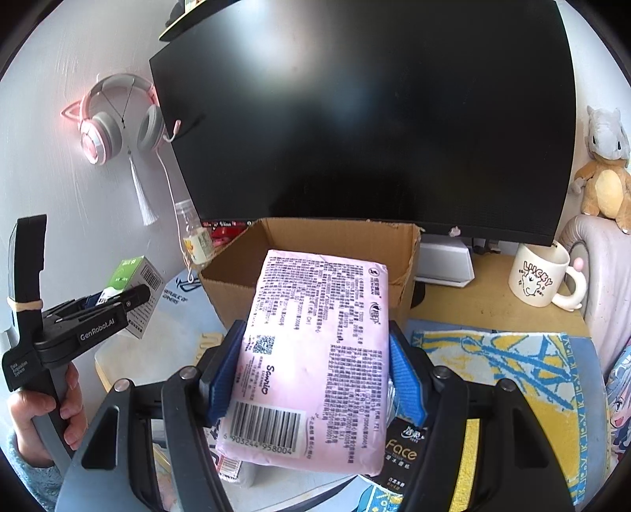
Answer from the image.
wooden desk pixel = column 492, row 291
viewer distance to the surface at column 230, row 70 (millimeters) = 233
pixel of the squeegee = not in this picture
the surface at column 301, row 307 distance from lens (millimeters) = 108
